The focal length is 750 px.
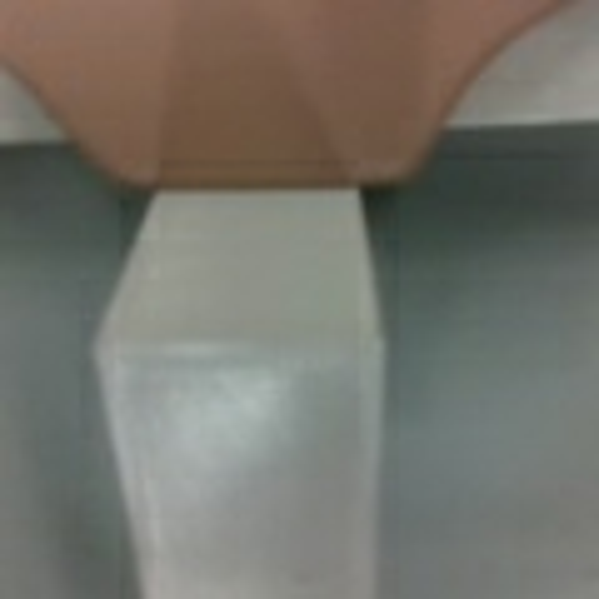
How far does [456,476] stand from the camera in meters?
0.159

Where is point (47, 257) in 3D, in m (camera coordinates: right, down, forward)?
(-0.048, -0.011, 0.132)

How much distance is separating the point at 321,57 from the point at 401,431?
3.99 inches

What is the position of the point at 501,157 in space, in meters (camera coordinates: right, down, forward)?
(0.029, -0.027, 0.124)

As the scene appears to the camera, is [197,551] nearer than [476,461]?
Yes

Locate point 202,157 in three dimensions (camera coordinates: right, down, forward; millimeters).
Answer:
(-11, -15, 67)

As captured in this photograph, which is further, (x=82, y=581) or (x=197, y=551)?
(x=82, y=581)

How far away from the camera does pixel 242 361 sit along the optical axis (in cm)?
4.9

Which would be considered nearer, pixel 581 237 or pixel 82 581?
pixel 581 237

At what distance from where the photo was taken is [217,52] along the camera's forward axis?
6.3cm

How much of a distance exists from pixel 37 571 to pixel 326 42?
0.149 meters

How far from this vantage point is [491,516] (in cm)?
16.5

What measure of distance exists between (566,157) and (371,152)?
6.8 cm

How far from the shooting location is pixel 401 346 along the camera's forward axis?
0.142m

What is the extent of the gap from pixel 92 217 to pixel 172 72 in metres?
0.071

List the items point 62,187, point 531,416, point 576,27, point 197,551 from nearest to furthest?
point 197,551, point 576,27, point 62,187, point 531,416

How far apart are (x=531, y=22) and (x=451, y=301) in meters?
0.079

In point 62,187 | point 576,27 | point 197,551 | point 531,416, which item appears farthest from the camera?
point 531,416

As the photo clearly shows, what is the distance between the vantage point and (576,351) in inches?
5.62

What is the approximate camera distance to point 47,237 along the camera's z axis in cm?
13.0

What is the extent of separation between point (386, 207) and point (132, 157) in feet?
0.222

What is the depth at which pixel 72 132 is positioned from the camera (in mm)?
66

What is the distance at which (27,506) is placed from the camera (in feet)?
0.530
